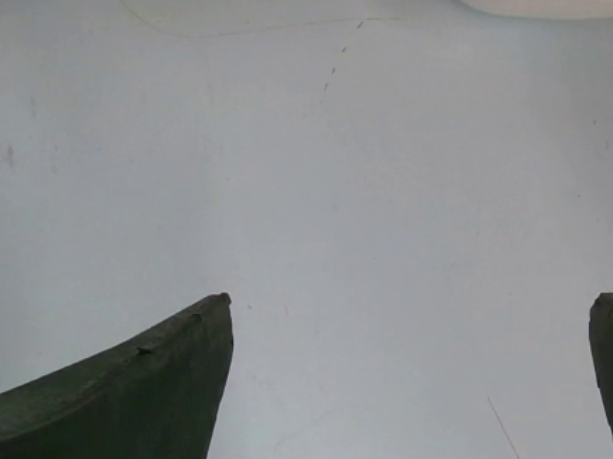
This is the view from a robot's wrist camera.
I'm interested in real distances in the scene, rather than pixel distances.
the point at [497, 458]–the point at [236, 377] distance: 154 millimetres
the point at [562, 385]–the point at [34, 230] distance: 305 millimetres
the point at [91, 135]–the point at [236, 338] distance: 134 millimetres
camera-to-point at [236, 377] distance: 338 millimetres
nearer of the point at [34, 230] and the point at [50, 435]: the point at [50, 435]
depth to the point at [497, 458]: 338 millimetres
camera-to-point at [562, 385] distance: 346 millimetres
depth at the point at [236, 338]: 341 millimetres
